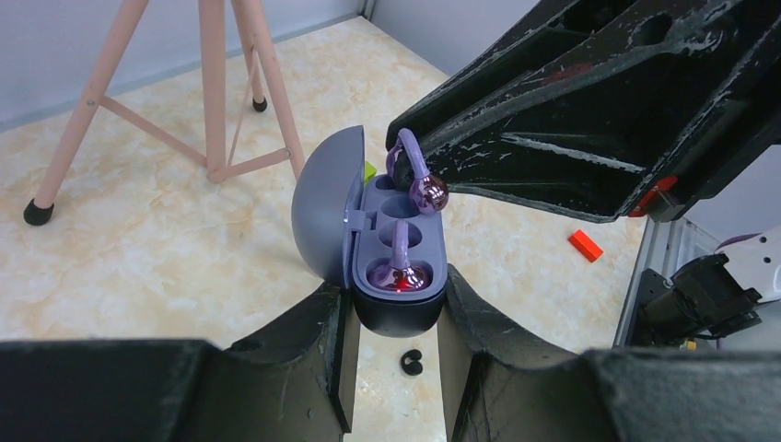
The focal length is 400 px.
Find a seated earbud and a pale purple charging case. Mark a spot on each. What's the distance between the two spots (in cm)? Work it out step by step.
Seated earbud: pixel (400, 276), depth ≈ 10.6 cm
Pale purple charging case: pixel (345, 214), depth ≈ 10.3 cm
Offset across the image ≈ 2.2 cm
Depth offset = 10.6 - 10.3 = 0.3 cm
Distance = √(offset across the image² + depth offset²) = √(2.2² + 0.3²) = 2.2 cm
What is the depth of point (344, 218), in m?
0.101
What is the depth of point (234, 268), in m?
0.424
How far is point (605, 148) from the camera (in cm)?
12.8
